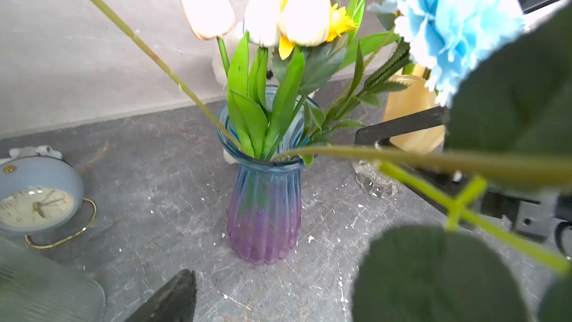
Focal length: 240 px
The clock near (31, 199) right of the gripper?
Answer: No.
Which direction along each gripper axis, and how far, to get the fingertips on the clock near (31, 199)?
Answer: Left: 32.1 centimetres; down: 9.3 centimetres; forward: 16.8 centimetres.
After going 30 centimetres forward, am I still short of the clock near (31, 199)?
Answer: No.
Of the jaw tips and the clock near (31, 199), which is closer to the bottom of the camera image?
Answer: The jaw tips.
